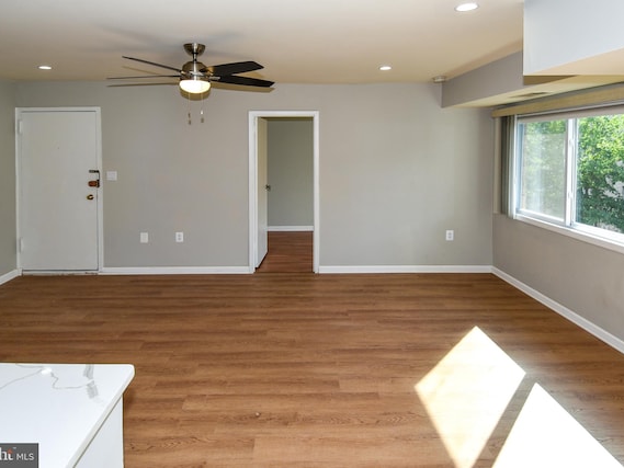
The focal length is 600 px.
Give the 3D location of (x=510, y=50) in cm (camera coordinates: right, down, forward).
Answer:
(158, -146, 473)

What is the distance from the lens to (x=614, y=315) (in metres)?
4.32

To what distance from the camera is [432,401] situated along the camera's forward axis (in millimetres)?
3356

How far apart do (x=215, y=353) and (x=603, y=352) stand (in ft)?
8.91

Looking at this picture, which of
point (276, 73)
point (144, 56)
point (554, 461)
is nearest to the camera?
point (554, 461)

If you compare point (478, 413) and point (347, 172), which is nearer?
point (478, 413)

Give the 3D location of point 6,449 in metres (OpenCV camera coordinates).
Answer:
(-0.56, 0.40, 1.10)

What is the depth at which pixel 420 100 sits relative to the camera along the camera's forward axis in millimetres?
6793

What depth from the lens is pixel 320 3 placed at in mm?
3330

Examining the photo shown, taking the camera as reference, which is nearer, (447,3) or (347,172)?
(447,3)

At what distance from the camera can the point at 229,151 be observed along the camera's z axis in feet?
22.4

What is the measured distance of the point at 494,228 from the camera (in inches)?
273

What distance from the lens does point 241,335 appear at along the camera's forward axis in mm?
4587

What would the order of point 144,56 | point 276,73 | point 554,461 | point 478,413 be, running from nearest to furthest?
point 554,461 → point 478,413 → point 144,56 → point 276,73

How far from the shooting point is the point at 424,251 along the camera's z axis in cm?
700

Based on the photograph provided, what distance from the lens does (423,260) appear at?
23.0 feet

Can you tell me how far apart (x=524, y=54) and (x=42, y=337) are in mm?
3925

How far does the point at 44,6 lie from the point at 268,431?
8.77 feet

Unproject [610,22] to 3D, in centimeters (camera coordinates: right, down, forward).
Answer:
(132, -94, 263)

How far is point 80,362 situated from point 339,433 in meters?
1.95

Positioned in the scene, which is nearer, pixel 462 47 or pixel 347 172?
pixel 462 47

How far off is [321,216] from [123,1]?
398 centimetres

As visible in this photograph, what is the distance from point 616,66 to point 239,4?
205 centimetres
